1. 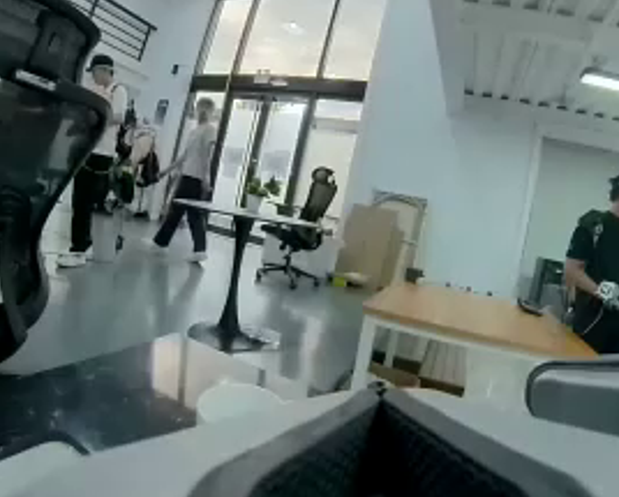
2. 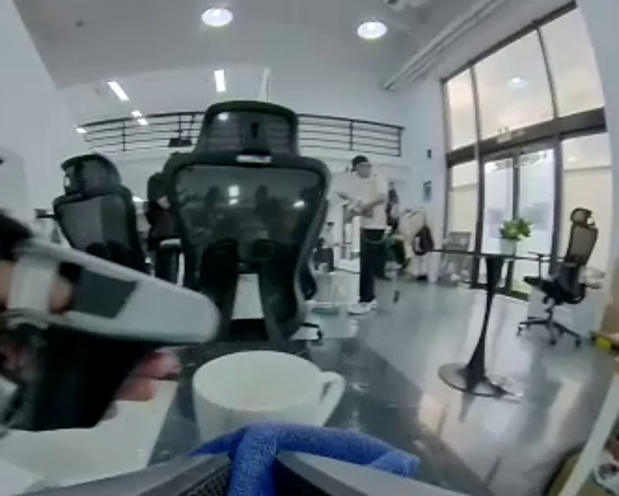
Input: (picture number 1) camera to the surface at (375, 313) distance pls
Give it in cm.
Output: 146 cm
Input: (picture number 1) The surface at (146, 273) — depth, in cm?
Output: 297 cm
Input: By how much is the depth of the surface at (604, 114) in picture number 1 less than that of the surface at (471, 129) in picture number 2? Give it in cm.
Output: 195 cm
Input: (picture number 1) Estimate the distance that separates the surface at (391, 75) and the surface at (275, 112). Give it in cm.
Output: 194 cm
